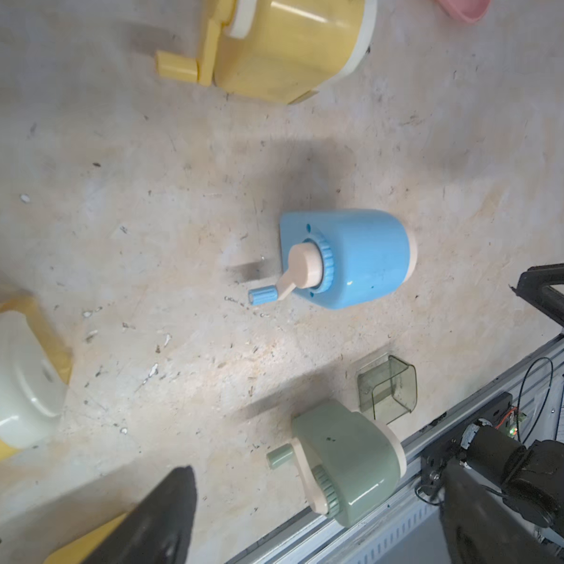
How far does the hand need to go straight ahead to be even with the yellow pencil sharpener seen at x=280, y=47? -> 4.6 inches
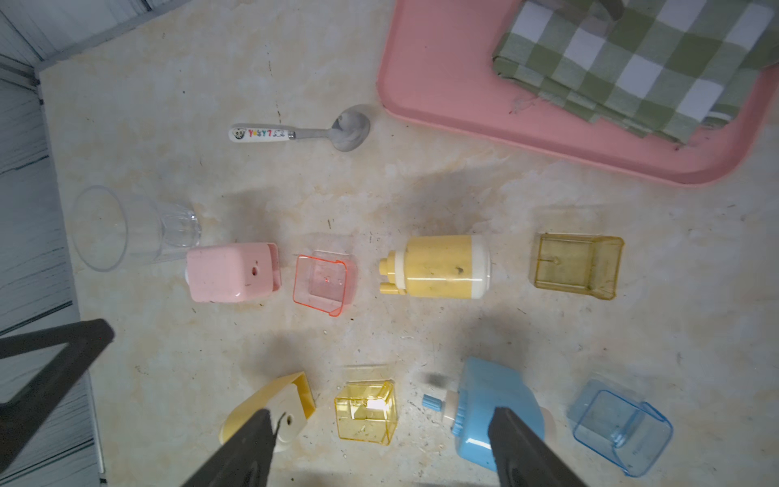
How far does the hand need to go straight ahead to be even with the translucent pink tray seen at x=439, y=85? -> 9.7 inches
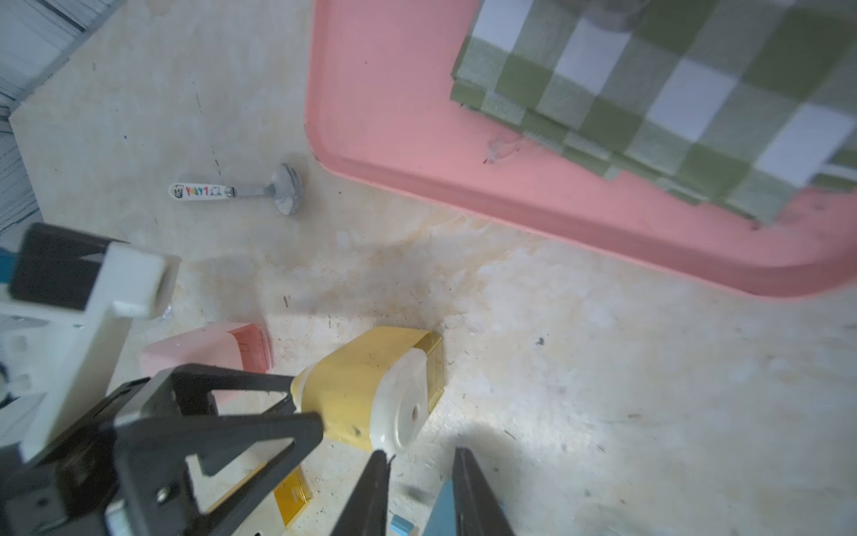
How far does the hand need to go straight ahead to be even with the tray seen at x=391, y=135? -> 6.4 inches
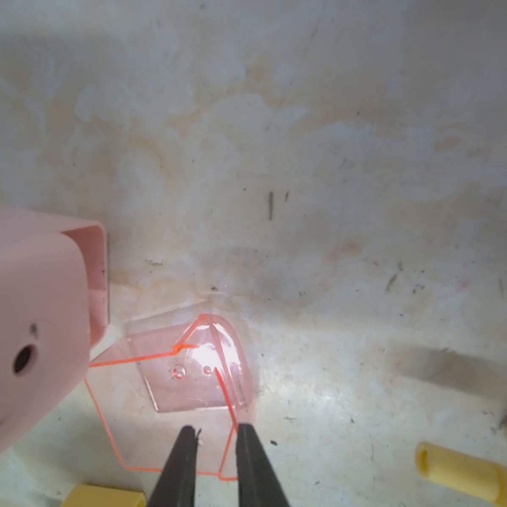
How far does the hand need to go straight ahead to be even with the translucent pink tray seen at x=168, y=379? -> 1.7 inches
